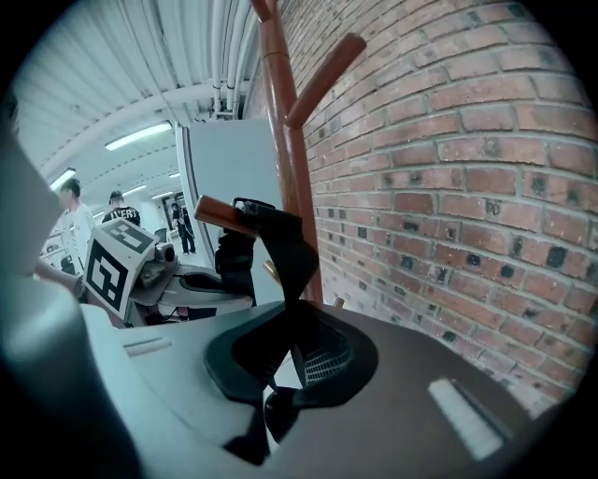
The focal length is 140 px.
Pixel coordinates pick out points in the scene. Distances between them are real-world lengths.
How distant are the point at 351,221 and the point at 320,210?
210 millimetres

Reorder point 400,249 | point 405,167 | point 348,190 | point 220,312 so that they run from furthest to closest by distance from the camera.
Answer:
point 348,190 → point 400,249 → point 405,167 → point 220,312

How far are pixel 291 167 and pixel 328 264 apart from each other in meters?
0.716

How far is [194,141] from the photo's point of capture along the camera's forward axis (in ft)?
1.571

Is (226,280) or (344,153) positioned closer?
(226,280)

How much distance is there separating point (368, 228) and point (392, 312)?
0.328 metres

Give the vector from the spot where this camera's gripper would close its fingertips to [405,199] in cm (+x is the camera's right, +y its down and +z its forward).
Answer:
(28.9, -15.0, 21.0)

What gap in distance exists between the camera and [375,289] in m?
0.497

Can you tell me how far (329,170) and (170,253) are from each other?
0.589 meters

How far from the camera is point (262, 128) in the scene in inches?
23.60

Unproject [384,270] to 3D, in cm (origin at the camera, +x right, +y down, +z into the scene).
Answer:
(29.8, 12.1, 43.9)

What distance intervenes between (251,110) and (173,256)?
201.7 centimetres

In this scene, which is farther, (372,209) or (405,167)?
(372,209)

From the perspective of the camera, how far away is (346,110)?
1.219 feet

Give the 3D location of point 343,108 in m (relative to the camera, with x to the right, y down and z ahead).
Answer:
(0.154, -0.439, 0.376)

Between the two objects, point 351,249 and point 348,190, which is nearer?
point 348,190

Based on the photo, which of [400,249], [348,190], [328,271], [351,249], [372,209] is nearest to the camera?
[400,249]

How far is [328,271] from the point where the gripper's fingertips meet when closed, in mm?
737

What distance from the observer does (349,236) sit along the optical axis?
0.560 metres

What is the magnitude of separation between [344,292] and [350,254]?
252 millimetres

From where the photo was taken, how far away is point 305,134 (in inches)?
24.41

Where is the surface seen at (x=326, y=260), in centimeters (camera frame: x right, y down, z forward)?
(15.8, 13.9, 78.5)

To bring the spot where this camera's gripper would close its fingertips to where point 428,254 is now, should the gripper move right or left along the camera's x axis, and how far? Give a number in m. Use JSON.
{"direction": "right", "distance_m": 0.345}

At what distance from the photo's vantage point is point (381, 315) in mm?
487

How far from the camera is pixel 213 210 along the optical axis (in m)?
0.100

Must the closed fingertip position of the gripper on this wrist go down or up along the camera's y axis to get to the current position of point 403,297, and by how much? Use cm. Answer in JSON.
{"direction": "down", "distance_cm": 14.8}

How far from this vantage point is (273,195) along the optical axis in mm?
707
